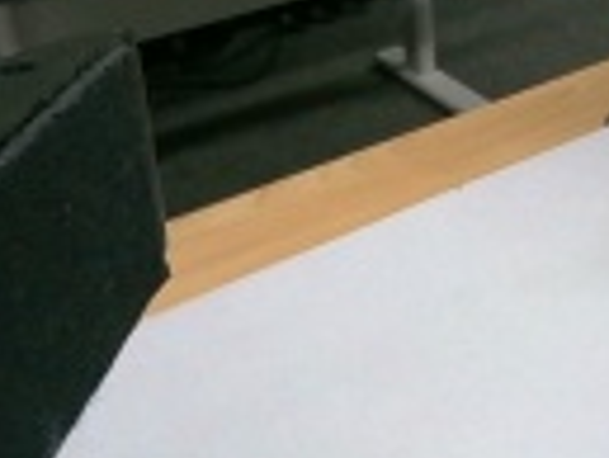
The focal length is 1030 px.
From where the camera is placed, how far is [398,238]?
504 mm

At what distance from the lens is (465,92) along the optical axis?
78.18 inches

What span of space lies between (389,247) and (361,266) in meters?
0.02

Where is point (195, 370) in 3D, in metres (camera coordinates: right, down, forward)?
(-0.041, 0.056, 0.445)

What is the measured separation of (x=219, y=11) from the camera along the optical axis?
1887 millimetres

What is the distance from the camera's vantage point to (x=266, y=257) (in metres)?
0.53

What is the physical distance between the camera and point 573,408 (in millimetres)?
391

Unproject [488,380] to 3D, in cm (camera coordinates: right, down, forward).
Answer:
(7.4, 6.0, 41.2)

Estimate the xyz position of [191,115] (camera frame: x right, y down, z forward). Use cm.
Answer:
(-21.4, -22.9, 211.8)

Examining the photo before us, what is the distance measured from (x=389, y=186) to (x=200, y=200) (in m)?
1.27

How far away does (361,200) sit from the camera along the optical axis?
56.5 cm

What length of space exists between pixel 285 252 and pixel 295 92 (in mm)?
1638

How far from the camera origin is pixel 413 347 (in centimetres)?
43.6

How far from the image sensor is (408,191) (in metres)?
0.57

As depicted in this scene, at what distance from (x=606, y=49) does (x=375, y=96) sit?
0.52 meters

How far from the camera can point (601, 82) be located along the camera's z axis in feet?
2.14

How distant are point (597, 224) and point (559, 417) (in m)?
0.14
